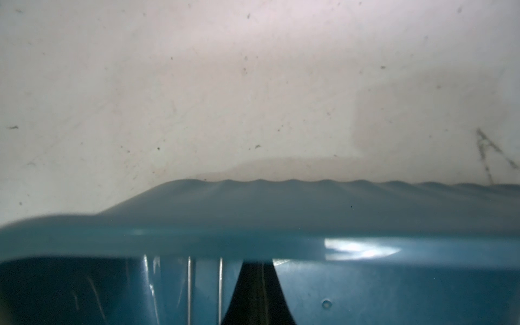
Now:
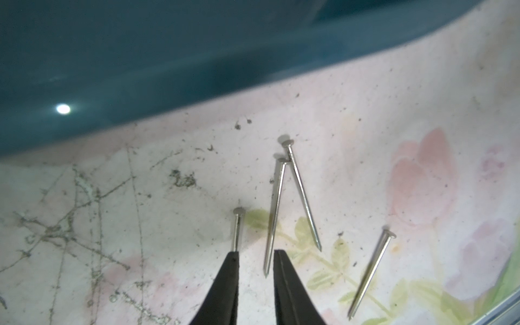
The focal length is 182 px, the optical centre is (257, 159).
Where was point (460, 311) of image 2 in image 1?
out of view
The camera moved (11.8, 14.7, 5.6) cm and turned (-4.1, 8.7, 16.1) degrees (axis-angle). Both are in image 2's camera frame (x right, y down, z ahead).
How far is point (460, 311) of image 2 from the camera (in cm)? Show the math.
In image 1: out of view, so can't triangulate
Estimated depth ~ 16.3 cm
